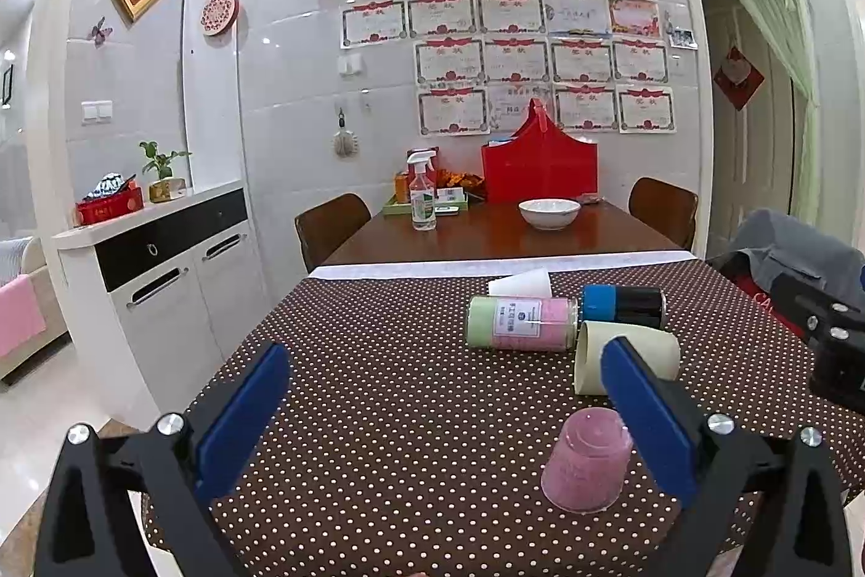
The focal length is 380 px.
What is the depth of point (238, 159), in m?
1.55
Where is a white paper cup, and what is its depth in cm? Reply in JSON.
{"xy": [533, 283], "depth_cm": 51.5}
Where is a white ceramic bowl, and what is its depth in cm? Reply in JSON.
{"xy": [548, 214], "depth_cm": 93.5}
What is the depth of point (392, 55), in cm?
140.5
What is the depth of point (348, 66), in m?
1.43
